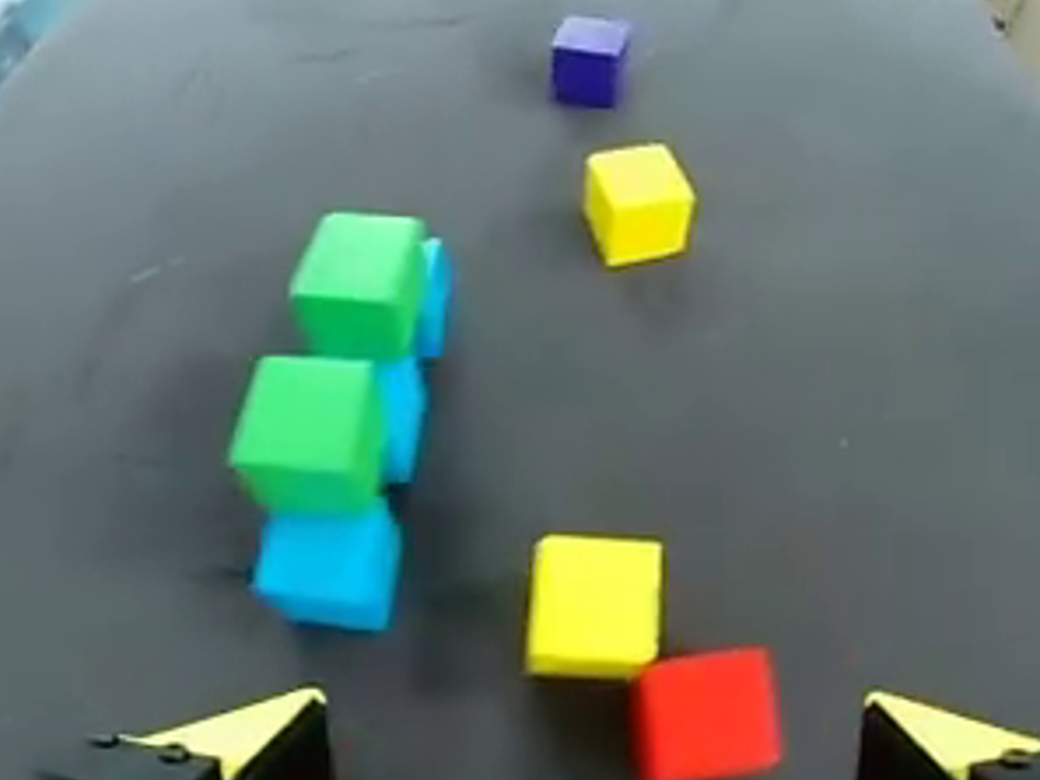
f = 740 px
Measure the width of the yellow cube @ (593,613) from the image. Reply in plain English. Something like 3.2 centimeters.
